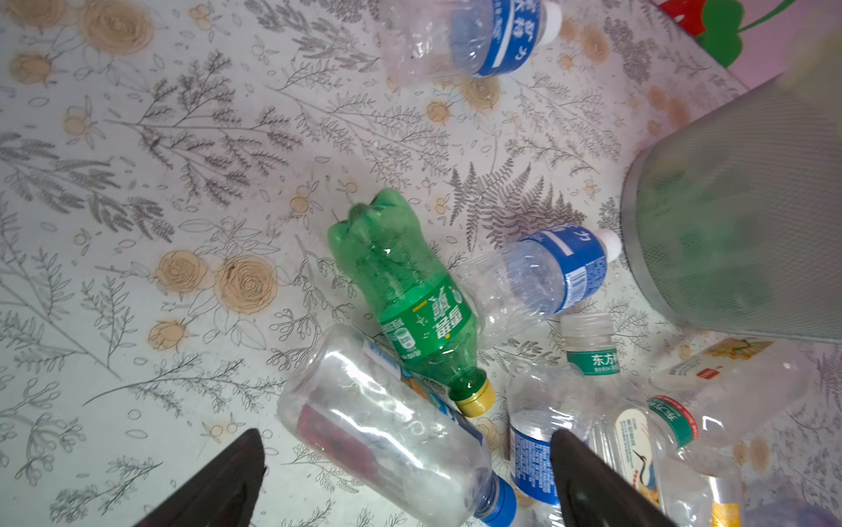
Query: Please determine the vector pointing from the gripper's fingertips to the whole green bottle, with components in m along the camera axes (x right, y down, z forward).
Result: (-0.017, -0.066, 0.094)
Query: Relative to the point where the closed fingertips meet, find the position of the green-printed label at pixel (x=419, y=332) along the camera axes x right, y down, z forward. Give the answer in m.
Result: (0.007, -0.018, 0.092)
